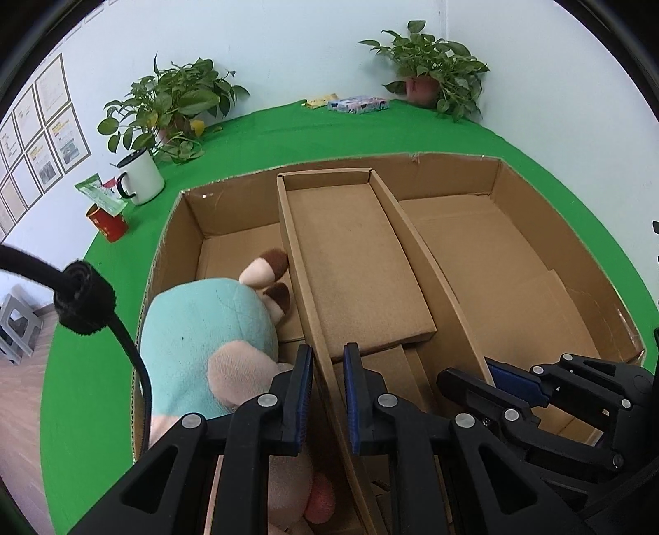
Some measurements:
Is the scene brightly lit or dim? The scene is brightly and fairly evenly lit.
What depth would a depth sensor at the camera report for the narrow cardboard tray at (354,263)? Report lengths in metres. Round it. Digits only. 0.18
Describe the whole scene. A black gripper reaches over a large open cardboard box on a green-covered table. Inside the box are a plush toy with a light blue body and a narrower cardboard tray. Behind the box are two leafy potted plants, a white mug, a red cup and some small packets, with papers on the white wall to the left.
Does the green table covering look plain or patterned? Plain, solid green
